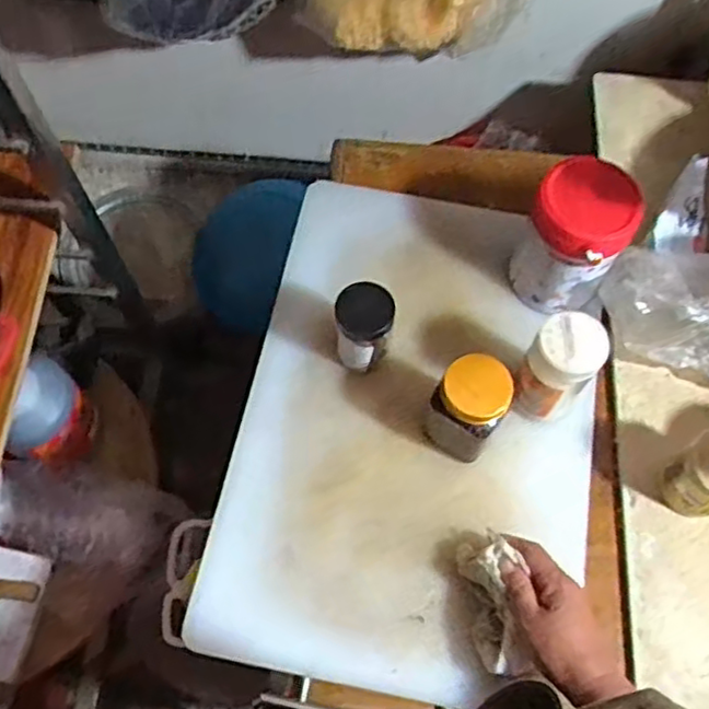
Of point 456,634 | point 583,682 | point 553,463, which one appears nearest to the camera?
point 583,682

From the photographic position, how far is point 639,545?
2.324ft

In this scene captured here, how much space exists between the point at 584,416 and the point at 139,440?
28.74 inches

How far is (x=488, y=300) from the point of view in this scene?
31.88 inches

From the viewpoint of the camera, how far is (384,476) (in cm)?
73.6

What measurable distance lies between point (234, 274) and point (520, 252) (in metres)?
0.713

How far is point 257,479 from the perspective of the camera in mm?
723

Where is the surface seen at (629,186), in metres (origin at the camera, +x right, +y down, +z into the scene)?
(0.259, -0.158, 0.703)

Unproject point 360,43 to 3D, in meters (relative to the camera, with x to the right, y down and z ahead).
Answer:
(0.007, -0.384, 0.924)

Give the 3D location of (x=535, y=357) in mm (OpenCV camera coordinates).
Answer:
(168, 3, 695)

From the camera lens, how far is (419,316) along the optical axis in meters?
0.792

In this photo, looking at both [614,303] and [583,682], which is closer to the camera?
[583,682]

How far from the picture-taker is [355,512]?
719mm

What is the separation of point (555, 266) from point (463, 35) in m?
0.376

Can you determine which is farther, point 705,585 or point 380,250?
point 380,250

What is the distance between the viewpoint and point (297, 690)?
0.663 m

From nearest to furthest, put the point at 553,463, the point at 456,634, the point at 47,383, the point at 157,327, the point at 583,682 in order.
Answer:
the point at 583,682, the point at 456,634, the point at 553,463, the point at 47,383, the point at 157,327

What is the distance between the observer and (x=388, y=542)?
2.319 ft

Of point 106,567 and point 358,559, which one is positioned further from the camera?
point 106,567

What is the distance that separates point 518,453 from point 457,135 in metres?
0.705

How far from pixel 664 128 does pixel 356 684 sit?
769 millimetres

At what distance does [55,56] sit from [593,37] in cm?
75.7

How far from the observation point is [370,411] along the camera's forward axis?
0.772 m
